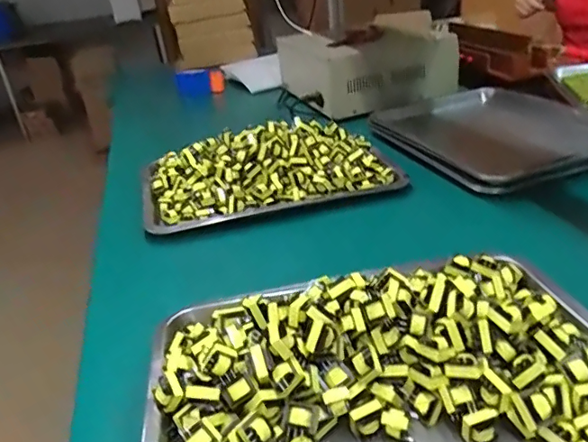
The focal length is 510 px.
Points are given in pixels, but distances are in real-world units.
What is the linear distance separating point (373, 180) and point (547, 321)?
0.39m

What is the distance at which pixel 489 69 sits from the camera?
1.21m

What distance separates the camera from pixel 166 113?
138.2 centimetres

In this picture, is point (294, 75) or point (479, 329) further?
point (294, 75)

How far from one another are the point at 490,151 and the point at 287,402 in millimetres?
790

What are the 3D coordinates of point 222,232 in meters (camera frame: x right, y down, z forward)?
(-0.096, 0.015, 0.685)

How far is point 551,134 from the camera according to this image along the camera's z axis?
96.3cm

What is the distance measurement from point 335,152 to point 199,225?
242 mm

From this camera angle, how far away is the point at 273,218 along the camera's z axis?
0.70 metres

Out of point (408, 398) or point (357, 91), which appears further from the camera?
point (357, 91)

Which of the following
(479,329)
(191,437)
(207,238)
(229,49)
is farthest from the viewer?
(229,49)

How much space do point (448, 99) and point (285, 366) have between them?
81.5 centimetres

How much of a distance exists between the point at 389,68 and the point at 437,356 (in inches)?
30.84

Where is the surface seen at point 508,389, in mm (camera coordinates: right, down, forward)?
(154, 121, 365)

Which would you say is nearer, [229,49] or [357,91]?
[357,91]

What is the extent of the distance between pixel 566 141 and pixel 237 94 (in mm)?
852

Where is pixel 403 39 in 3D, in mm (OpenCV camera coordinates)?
(220, -363, 1020)

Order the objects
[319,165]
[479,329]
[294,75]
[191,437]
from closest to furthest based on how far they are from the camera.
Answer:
[191,437]
[479,329]
[319,165]
[294,75]

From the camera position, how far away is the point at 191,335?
1.534 feet

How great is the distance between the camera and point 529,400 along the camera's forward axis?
35.1 cm

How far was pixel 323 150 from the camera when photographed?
0.78 m

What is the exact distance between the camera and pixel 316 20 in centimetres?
138.7

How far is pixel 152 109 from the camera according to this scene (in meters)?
1.36
